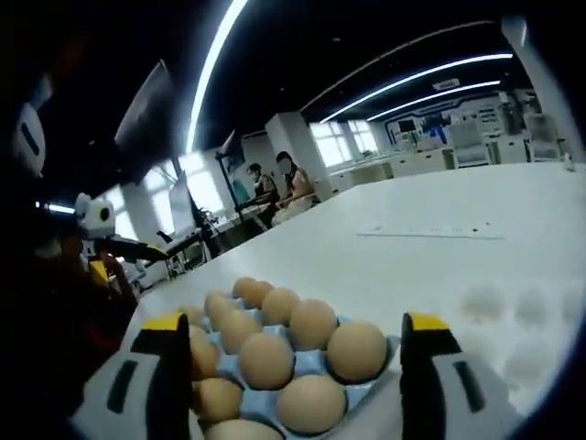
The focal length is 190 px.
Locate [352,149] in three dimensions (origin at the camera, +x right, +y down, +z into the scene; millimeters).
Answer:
(1885, -2525, 5745)

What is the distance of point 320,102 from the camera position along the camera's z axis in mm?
4100

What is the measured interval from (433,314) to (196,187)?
4660 millimetres

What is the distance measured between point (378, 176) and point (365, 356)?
355.7cm

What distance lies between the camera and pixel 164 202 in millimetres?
3641

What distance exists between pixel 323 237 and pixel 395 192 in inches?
13.20

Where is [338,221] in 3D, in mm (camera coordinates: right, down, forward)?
(121, -16, 534)

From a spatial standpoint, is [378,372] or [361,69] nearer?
[378,372]

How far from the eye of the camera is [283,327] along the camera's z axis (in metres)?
0.153

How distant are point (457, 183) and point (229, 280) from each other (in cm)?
68.0

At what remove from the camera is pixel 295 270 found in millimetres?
341

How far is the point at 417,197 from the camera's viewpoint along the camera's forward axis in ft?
1.485

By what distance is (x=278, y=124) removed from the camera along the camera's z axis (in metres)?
3.984

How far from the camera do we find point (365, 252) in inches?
11.96

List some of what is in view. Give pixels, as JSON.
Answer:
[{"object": "white tray", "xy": [522, 312]}]

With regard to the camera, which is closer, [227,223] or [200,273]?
[200,273]

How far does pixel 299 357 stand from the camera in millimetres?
112

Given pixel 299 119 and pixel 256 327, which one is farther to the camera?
pixel 299 119
